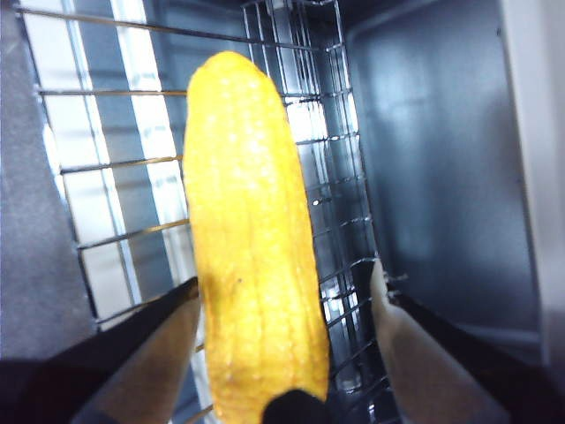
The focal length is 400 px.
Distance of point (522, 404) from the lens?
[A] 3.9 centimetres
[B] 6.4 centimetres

B

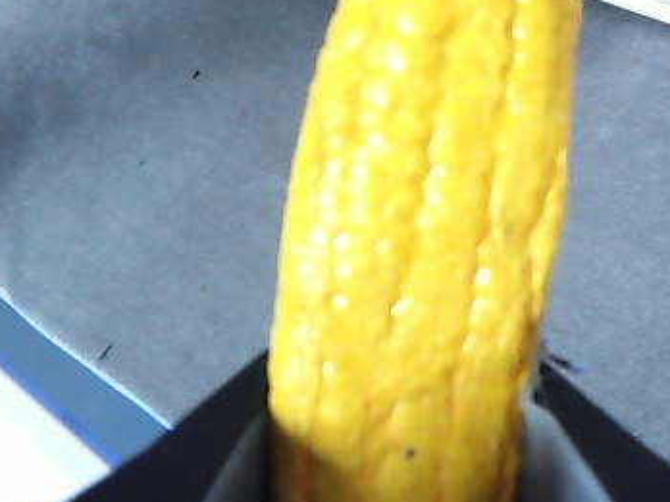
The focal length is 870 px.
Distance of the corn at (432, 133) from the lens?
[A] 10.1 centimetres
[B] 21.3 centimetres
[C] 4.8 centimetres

A

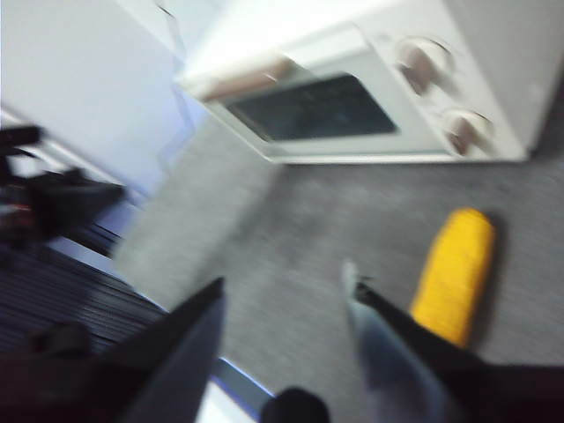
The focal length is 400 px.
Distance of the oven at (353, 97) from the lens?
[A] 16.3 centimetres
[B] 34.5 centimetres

B

